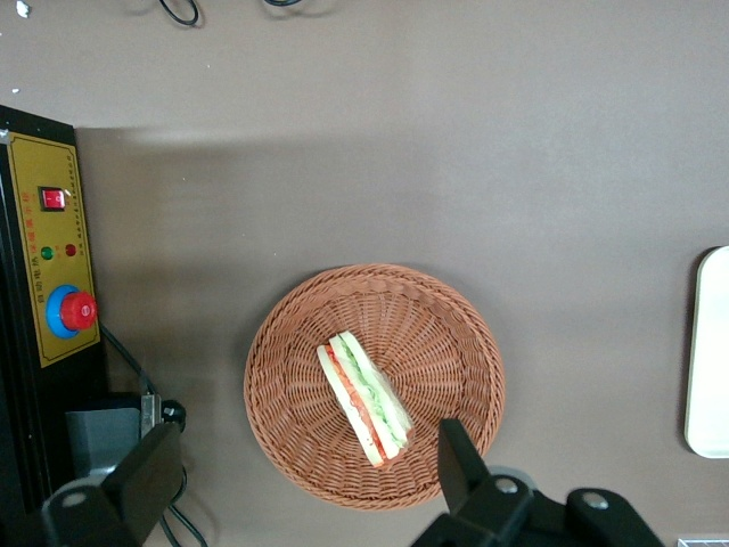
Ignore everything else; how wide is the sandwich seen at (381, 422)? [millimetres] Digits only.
58

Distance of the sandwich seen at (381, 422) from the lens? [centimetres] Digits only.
44.5

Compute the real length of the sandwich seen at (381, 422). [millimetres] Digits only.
150

